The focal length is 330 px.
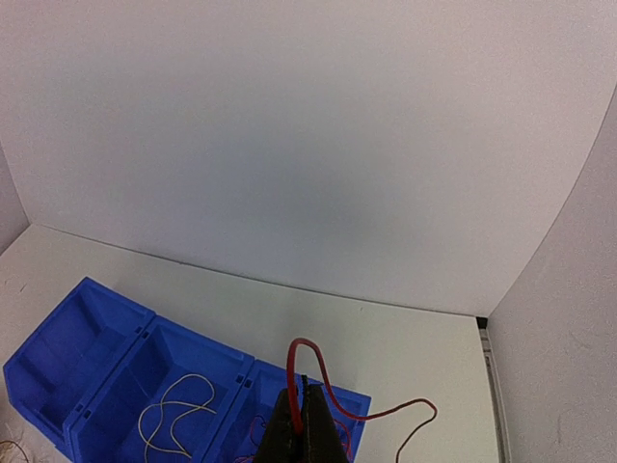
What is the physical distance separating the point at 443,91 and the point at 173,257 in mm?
577

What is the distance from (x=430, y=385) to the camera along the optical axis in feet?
1.628

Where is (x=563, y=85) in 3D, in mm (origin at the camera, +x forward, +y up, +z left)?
(332, 205, -366)

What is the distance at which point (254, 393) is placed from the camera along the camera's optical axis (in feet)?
1.249

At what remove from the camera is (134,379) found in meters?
0.375

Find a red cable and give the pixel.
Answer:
[290, 369]

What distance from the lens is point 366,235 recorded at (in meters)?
0.543

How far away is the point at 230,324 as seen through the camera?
0.555m

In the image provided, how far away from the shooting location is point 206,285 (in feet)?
2.032

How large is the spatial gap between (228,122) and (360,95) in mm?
191

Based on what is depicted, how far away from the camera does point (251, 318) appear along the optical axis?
571 millimetres

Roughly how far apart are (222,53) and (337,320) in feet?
1.575

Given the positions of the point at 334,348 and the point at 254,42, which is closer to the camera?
the point at 254,42

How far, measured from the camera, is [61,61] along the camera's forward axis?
41.4 centimetres

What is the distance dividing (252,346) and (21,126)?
0.658 m

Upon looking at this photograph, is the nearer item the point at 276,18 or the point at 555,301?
the point at 276,18

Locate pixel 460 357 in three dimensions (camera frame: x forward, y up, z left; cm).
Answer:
(54.2, -23.4, -29.7)

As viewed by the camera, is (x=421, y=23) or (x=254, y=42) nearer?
(x=421, y=23)
